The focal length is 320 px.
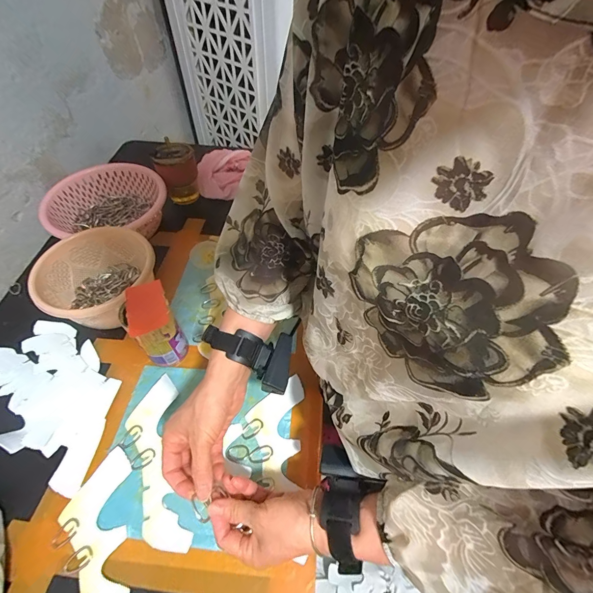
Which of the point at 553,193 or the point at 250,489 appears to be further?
the point at 250,489

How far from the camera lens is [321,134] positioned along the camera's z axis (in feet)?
0.81

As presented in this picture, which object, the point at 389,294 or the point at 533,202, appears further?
the point at 389,294

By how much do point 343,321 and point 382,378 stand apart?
0.186 ft

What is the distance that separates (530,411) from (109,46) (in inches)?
42.24

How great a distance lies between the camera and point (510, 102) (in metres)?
0.14

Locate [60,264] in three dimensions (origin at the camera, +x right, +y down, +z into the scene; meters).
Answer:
(-0.388, -0.052, 0.525)

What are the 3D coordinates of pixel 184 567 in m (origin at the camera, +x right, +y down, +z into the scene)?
(-0.130, 0.314, 0.369)

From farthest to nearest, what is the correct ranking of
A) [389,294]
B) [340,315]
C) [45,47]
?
1. [45,47]
2. [340,315]
3. [389,294]

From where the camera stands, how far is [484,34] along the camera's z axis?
0.14 m

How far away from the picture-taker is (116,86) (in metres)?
0.81

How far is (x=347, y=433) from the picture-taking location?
0.29 m

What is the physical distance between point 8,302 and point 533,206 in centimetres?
74.2

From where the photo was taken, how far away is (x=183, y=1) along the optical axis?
0.84 metres

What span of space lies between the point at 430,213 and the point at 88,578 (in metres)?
0.51

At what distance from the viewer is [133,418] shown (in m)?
0.45

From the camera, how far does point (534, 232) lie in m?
0.14

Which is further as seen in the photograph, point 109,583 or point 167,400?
point 167,400

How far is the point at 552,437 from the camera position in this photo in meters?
0.15

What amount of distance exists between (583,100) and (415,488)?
27.0 cm

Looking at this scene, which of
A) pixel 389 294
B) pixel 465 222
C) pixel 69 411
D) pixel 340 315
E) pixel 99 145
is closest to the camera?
pixel 465 222

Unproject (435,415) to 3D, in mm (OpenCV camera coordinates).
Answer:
(98, 84, 225)

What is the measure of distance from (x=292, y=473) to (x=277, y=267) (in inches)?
10.85
